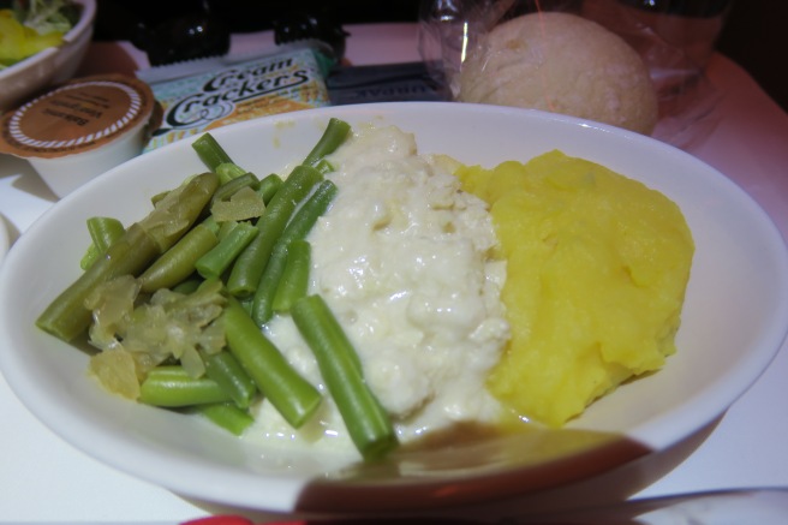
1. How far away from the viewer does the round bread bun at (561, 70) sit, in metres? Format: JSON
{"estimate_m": 0.265}
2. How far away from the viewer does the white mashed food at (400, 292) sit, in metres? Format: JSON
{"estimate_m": 0.186}
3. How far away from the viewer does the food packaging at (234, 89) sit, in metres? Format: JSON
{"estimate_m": 0.299}
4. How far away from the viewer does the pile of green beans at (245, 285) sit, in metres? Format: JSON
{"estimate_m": 0.188}
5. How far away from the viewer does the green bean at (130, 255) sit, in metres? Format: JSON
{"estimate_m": 0.191}
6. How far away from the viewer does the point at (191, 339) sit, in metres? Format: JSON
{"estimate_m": 0.179}
